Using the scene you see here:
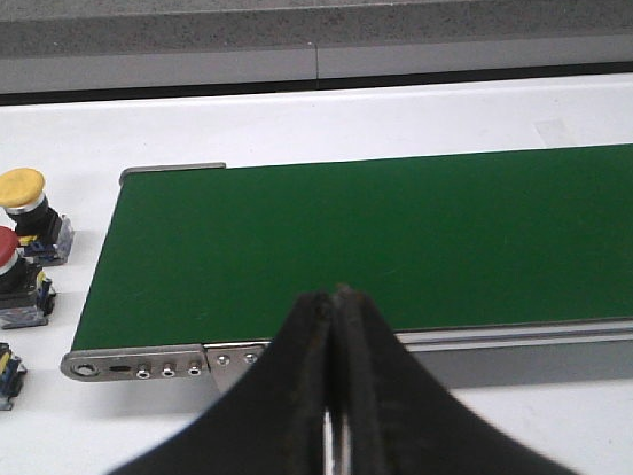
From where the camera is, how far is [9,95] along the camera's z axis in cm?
60.7

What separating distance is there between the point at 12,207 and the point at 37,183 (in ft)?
0.077

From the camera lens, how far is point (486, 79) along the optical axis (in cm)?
60.3

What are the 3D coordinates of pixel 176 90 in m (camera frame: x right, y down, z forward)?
(-0.152, -0.160, 0.605)

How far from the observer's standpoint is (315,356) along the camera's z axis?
89 millimetres

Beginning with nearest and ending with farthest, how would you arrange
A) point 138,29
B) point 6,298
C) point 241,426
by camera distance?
point 241,426, point 6,298, point 138,29

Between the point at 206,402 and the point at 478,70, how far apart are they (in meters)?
0.435

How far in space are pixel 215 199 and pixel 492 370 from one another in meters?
0.224

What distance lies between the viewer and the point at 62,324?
422 millimetres

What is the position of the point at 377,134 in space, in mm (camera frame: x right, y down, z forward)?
(61, -102, 549)

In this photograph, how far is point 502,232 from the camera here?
1.209 feet

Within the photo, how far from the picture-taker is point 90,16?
0.533 metres

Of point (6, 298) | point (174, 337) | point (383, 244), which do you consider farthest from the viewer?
point (6, 298)

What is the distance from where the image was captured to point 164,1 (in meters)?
0.545

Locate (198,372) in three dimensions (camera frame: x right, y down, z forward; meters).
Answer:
(-0.067, 0.077, 0.331)

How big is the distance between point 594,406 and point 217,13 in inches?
17.84

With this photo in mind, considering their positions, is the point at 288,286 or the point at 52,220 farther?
the point at 52,220

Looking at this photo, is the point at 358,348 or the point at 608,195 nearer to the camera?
the point at 358,348

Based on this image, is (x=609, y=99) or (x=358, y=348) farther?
(x=609, y=99)

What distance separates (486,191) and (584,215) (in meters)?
0.065

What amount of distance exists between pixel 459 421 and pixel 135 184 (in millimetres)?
383

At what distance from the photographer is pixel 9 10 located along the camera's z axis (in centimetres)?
54.5

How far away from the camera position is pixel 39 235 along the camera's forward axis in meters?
0.436
